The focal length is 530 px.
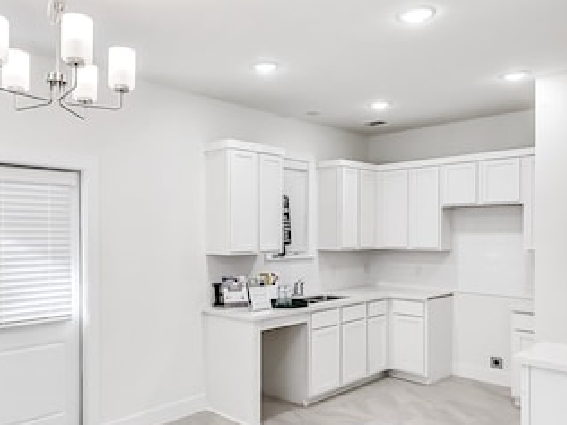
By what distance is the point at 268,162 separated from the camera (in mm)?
4650

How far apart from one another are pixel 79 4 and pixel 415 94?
2.88 m

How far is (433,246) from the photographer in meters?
5.54

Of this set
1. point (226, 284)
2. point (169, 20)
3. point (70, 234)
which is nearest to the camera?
point (169, 20)

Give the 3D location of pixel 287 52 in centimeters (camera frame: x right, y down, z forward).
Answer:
(1, -103, 351)

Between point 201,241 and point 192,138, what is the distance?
2.79 feet

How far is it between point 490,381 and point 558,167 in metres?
2.36

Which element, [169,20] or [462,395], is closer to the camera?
[169,20]

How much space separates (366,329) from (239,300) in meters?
1.42

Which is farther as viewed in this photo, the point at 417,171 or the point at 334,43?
the point at 417,171

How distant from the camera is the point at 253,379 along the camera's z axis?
3.99 meters

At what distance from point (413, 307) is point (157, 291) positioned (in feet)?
8.53

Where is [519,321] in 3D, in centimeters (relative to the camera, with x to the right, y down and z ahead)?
(205, 97, 483)

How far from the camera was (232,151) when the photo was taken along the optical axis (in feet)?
14.1

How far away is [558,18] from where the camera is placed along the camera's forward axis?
310 centimetres

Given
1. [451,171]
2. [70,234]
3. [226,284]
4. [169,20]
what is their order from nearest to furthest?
[169,20]
[70,234]
[226,284]
[451,171]

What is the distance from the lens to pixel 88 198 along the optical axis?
358 centimetres

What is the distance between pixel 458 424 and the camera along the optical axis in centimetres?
415

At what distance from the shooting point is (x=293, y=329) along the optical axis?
15.1ft

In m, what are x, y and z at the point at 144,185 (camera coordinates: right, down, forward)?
(-1.07, -0.20, 3.96)

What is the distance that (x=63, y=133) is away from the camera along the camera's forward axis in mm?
3466

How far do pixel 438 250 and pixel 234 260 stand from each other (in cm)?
223
